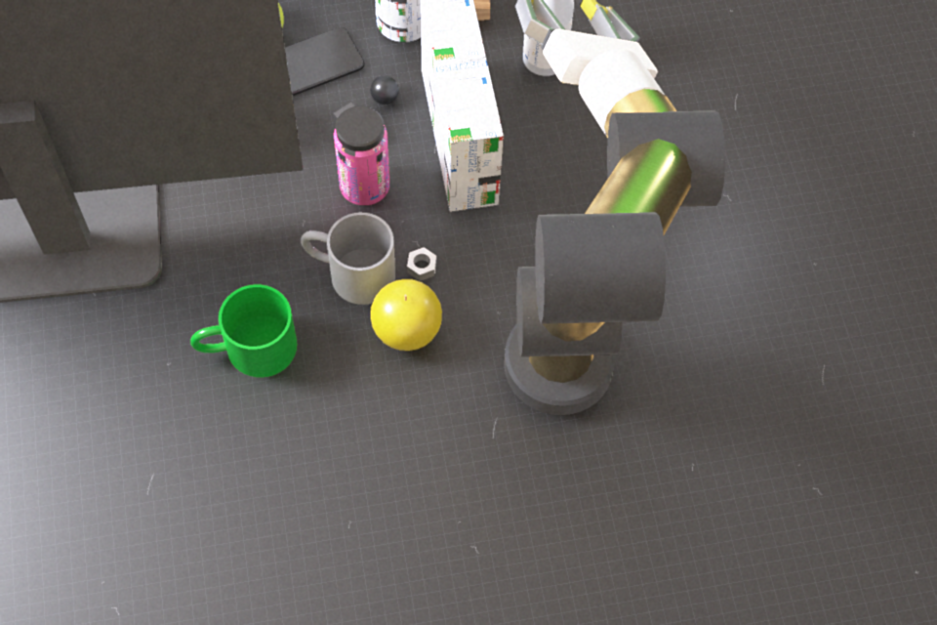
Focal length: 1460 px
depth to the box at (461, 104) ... 1.67 metres
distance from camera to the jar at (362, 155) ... 1.68 metres
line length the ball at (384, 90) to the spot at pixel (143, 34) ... 0.44 metres
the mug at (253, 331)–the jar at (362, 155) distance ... 0.24 metres
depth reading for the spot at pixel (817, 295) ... 1.74 metres
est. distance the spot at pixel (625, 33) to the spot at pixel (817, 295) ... 0.39 metres
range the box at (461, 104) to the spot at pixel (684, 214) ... 0.32 metres
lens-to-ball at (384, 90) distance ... 1.83 metres
